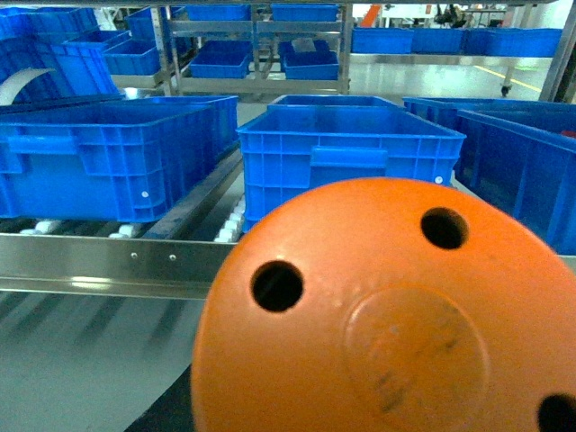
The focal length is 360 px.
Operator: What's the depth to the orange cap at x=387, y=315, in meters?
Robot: 0.07 m
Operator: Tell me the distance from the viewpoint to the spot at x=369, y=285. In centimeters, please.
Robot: 7 cm
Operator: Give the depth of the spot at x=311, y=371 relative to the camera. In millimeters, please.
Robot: 64 mm
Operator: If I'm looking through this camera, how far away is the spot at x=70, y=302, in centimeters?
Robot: 96 cm
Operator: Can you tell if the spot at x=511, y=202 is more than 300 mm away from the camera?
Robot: yep
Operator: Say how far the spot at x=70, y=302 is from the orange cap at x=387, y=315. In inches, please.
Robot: 43 in
